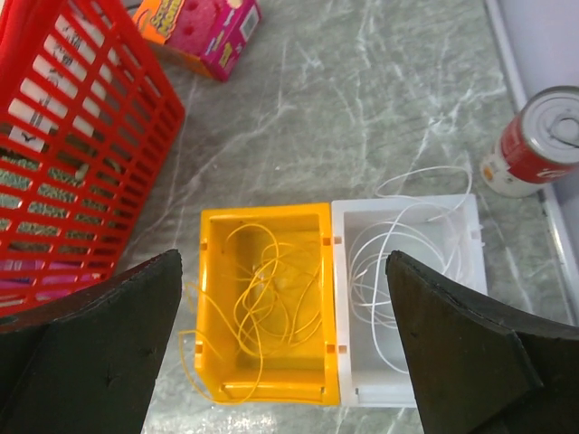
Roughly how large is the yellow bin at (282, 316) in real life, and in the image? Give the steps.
Real size ≈ 17.7 cm
Edge pixels: (259, 208), (267, 400)
Size in pixels = sqrt((267 - 259)^2 + (400 - 208)^2) = 192 px
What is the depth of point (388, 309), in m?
0.358
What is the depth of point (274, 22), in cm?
45.7
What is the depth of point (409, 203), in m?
0.302
